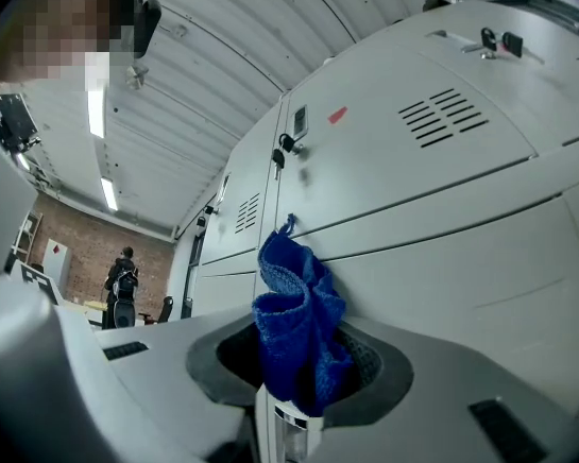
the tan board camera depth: No tan board in view
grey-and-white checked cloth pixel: Not in the image
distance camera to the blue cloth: 0.066m
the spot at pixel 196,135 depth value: 1.531m
